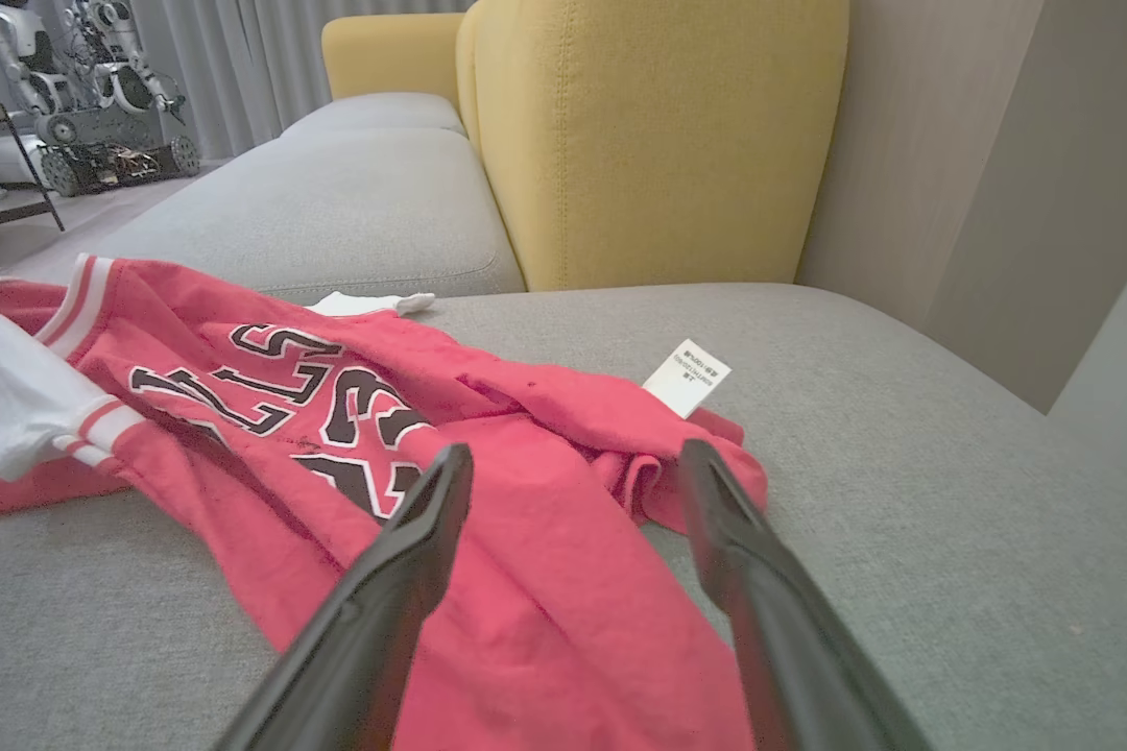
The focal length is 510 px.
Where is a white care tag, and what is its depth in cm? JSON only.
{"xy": [690, 373], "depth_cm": 22.8}
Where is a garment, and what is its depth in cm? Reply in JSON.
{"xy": [268, 410], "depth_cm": 24.7}
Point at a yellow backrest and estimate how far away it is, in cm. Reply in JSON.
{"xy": [648, 105], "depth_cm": 45.7}
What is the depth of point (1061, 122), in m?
0.378
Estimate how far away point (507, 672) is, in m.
0.156
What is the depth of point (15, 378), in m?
0.201
